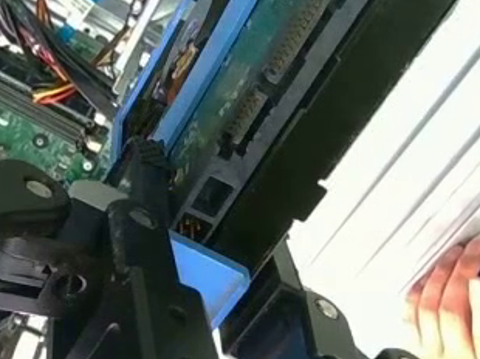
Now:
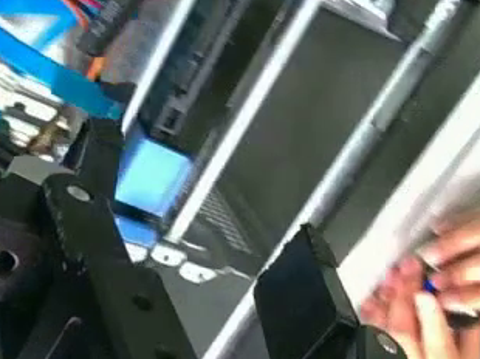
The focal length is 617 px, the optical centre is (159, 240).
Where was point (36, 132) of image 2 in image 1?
[100, 49]
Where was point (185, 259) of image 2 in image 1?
hidden
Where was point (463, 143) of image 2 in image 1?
out of view
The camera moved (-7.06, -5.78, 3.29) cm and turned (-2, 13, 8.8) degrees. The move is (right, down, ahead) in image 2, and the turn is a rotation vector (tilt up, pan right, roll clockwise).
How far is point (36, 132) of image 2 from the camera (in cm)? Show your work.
Match in image 1: (100, 49)
Lens distortion: small
Without the rotation = (100, 49) rotated by (2, -13, -8.8) degrees = (-81, 37)
Disparity in x = -81 − 36 = -117 px
Pixels from centre = -81 − 159 = -240 px
Depth = (focal length × move right − pixels from centre × move ahead) / disparity = (617 × (-7.06) − (-240) × 3.29) / (-117) = (-4356.02 − (-789.6)) / (-117) = -3566.42 / (-117) = 30.5 cm
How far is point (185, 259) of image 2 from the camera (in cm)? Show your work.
Match in image 1: hidden, so can't triangulate
Depth by eye ≈ 25.4 cm
